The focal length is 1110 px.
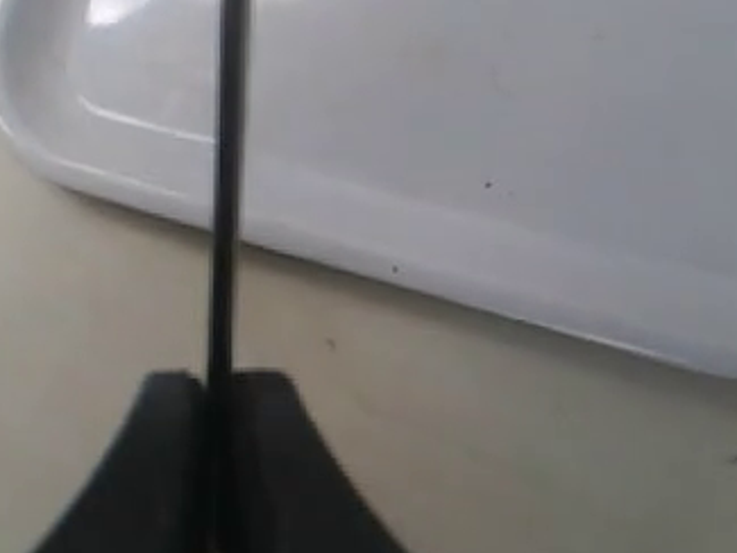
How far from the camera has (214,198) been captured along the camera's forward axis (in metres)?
0.229

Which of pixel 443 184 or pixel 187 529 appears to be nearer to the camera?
pixel 187 529

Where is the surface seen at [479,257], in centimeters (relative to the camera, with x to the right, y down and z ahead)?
(2.1, -0.4, 22.0)

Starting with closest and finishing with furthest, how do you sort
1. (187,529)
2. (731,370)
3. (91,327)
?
(187,529), (731,370), (91,327)

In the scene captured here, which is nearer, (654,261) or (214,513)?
(214,513)

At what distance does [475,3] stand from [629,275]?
6.1 cm

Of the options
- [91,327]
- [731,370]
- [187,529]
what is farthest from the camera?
[91,327]

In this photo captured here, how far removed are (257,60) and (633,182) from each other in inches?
3.12

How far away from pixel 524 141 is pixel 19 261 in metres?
0.111

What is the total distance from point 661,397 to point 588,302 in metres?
0.021

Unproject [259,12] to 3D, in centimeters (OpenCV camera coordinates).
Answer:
(-2.3, -5.6, 23.4)

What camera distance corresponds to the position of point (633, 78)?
0.220 metres

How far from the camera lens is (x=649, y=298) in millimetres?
215

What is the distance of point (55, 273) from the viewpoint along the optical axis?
0.239 meters

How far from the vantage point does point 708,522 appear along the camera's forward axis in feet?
0.705

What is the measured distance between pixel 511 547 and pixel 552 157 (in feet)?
0.241

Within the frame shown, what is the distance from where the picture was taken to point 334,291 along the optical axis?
0.228 metres

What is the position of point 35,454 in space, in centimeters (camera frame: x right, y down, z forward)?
(-7.1, 3.8, 23.7)

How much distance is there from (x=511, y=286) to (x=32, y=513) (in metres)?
0.110

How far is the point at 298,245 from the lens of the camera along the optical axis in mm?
224

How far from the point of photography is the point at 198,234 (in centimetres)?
23.4

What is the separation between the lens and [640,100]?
0.220 m

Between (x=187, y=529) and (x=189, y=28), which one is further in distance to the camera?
(x=189, y=28)
